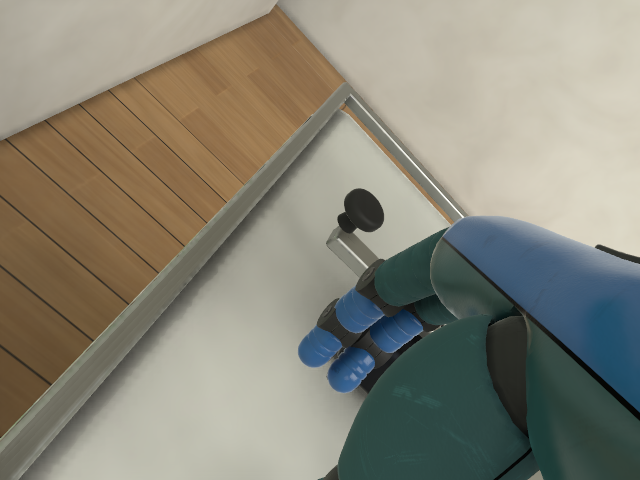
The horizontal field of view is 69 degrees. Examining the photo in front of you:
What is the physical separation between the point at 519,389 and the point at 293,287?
0.880 feet

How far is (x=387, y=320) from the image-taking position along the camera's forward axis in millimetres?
187

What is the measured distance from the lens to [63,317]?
42.90 inches

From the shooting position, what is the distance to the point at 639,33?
2.065 meters

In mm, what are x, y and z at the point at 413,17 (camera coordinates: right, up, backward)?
(465, 1107, -2334)

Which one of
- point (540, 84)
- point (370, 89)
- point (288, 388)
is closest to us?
point (288, 388)

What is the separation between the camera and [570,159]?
2.467m

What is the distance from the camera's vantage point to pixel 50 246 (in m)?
1.147

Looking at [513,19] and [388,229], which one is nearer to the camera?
[388,229]

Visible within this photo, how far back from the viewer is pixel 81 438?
8.30 inches

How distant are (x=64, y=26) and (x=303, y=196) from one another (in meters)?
0.923

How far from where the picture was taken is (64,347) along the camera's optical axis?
1.061 m

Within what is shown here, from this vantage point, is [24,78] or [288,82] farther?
[288,82]

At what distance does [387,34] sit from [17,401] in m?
2.238

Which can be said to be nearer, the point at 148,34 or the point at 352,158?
the point at 352,158

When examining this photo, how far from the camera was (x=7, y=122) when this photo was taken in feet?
3.755

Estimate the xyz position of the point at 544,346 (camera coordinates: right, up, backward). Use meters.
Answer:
(0.034, -0.016, -0.071)

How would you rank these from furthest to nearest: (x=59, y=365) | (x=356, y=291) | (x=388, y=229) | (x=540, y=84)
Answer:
(x=540, y=84) > (x=59, y=365) > (x=388, y=229) > (x=356, y=291)

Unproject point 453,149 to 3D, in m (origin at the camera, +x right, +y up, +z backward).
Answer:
(0.754, 0.511, -2.651)

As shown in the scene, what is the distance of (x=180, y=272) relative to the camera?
266mm

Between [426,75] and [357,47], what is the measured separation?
397 mm

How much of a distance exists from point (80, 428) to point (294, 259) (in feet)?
0.593
